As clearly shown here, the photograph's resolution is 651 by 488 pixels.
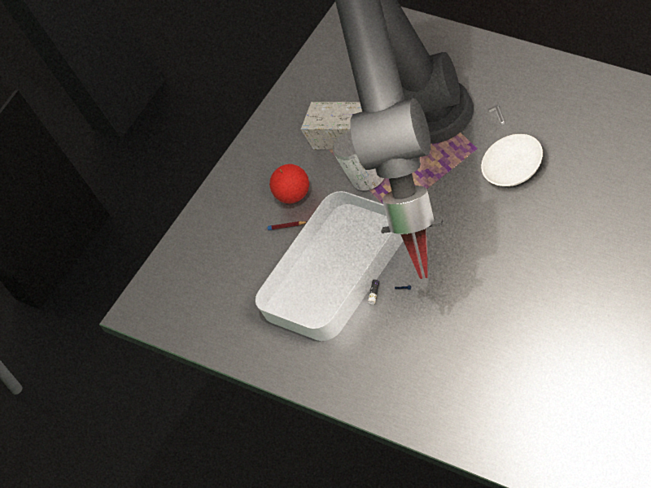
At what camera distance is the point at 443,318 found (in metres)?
5.257

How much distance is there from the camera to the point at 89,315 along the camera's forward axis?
264.60 inches

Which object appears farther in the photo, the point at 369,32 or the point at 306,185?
the point at 306,185

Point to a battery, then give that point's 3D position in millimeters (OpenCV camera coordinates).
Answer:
[373,292], at (93, 93, 5344)

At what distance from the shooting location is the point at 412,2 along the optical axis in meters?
6.936

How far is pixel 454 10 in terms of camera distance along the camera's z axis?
6.860 m

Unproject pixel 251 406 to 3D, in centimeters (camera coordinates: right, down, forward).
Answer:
(-17.1, 37.2, 635.2)

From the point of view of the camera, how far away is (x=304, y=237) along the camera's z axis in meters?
5.483

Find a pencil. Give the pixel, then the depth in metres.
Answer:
[286, 225], 5.546 metres

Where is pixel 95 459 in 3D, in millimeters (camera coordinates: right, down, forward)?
(-534, 502, 6436)

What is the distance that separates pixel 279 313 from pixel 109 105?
1.692m

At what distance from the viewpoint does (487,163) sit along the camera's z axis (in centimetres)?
542.1

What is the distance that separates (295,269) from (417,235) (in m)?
0.414

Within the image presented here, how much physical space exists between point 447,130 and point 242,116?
1.499 meters

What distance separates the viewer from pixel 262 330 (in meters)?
5.414

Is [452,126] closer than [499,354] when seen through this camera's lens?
No

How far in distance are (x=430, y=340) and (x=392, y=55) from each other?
55.1 centimetres

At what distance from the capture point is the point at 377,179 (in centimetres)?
550.7
